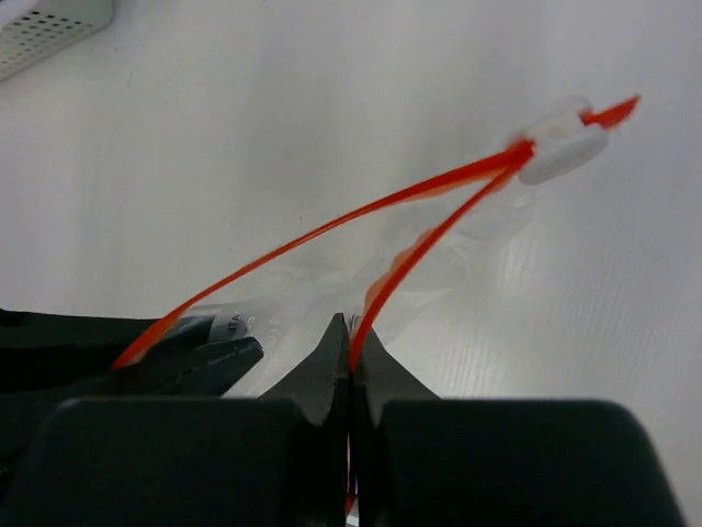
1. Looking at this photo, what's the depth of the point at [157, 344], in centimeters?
15.4 centimeters
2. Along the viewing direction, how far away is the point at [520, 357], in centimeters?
33.6 centimeters
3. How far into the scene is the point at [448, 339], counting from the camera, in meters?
0.350 meters
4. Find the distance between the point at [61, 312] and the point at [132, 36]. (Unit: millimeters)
292 millimeters
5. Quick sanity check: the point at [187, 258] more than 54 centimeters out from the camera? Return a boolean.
false
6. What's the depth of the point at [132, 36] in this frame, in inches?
15.7 inches
